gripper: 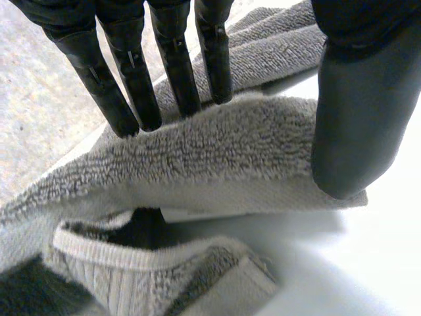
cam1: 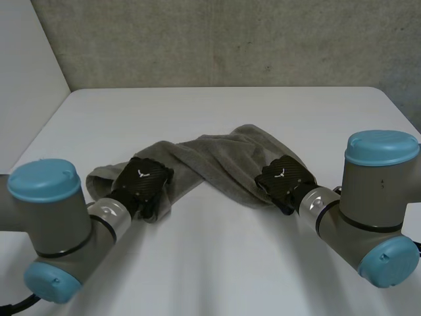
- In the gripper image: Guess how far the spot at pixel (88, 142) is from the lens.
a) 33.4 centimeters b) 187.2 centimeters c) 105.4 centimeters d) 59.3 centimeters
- d)
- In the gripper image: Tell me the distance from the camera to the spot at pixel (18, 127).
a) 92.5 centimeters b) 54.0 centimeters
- b)
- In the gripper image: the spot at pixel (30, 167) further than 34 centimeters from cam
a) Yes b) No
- a)
